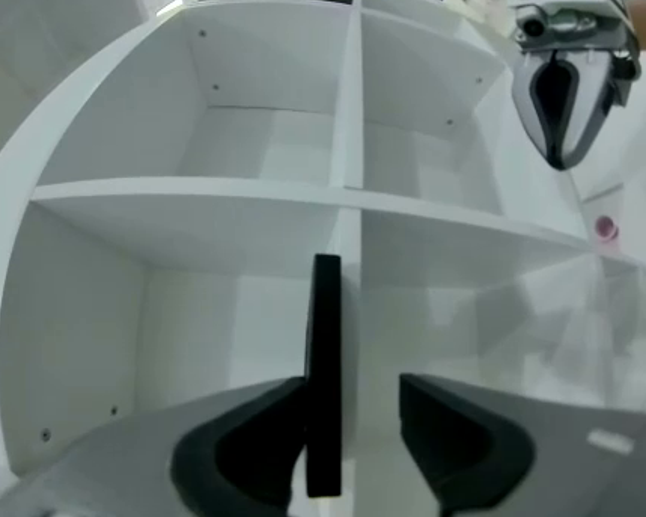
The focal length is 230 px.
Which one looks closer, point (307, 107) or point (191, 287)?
point (191, 287)

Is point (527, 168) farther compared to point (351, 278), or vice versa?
point (527, 168)

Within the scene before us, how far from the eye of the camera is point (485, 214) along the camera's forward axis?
16.8 cm

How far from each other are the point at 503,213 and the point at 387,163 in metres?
0.27

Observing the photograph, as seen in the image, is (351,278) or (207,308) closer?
(351,278)

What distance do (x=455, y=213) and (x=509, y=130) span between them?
370mm

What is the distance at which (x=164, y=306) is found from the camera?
35.3 cm

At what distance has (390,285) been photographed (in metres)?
0.39

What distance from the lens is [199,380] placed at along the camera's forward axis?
1.056ft

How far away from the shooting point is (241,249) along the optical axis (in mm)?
260

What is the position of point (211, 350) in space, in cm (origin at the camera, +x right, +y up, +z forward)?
(-18.5, -14.9, 34.0)

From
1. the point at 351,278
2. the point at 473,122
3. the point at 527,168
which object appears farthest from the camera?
the point at 473,122

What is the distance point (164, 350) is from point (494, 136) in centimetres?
75.3

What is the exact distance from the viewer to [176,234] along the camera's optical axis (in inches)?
8.85

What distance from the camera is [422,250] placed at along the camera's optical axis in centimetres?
22.7

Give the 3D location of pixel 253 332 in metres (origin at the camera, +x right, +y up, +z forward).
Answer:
(-0.115, -0.120, 0.356)

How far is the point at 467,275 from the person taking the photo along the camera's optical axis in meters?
0.31

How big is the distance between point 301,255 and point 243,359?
210 millimetres

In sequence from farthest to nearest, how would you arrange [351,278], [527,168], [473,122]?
[473,122], [527,168], [351,278]

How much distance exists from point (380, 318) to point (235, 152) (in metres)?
0.45

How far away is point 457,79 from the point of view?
378mm

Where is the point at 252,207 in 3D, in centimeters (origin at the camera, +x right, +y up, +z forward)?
(-5.3, 3.9, 16.7)

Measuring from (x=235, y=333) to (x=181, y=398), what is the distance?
0.482 feet
